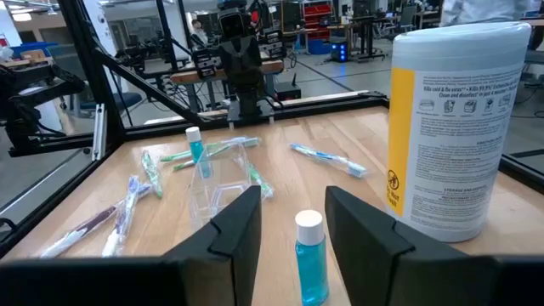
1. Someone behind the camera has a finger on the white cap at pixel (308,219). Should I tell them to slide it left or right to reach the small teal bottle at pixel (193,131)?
Left
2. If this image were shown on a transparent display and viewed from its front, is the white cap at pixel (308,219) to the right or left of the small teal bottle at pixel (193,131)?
Right
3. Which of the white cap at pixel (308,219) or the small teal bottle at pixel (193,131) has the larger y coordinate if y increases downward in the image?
The white cap
